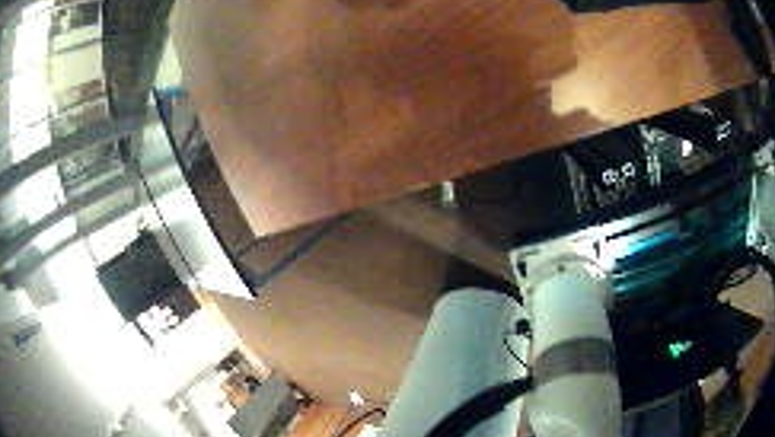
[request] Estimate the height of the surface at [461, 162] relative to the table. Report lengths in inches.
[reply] 0.0 inches
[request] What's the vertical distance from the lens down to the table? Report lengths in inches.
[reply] 9.5 inches
